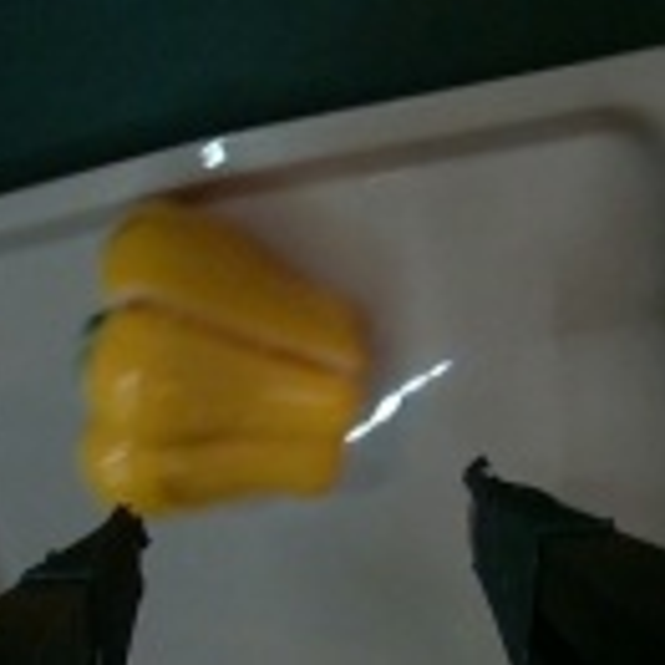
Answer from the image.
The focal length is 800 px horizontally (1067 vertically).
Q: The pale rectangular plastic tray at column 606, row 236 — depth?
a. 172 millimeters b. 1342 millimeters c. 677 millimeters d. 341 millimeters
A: a.
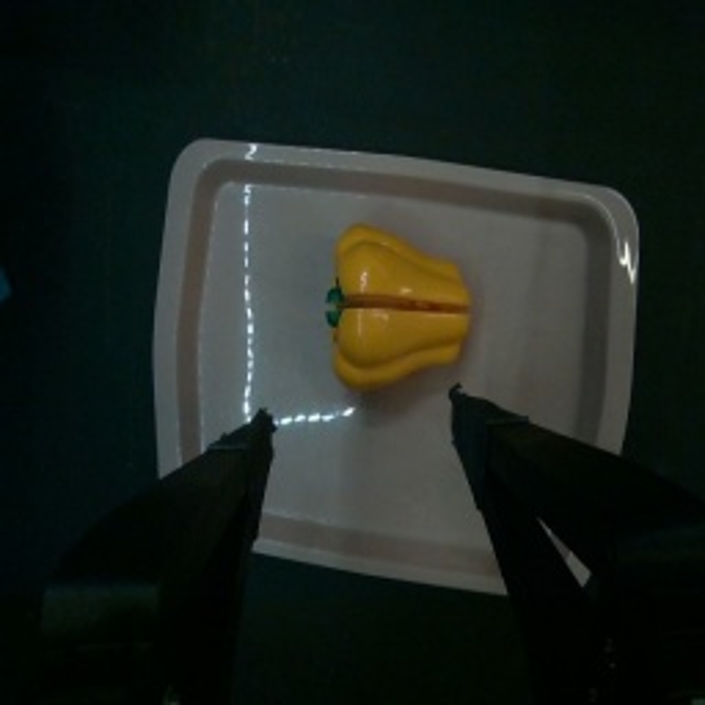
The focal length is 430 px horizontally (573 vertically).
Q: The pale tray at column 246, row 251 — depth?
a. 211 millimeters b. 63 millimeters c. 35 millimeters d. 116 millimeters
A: a.
